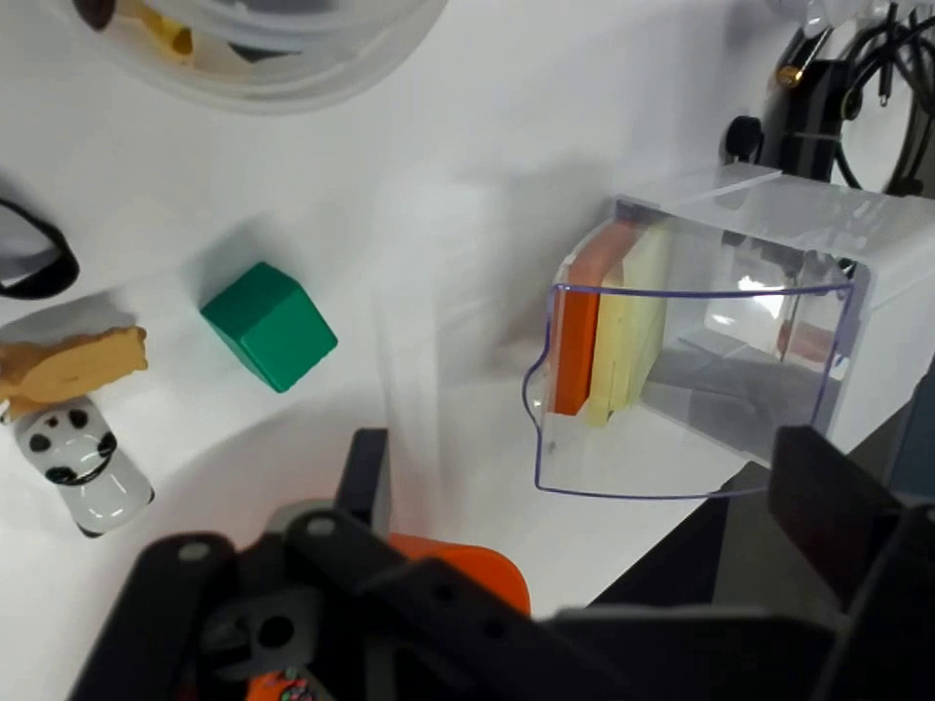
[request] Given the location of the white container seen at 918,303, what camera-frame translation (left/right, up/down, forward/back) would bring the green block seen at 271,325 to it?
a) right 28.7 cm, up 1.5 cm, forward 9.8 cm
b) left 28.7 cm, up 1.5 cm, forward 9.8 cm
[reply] a
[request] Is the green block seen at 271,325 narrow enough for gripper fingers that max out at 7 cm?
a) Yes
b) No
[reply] a
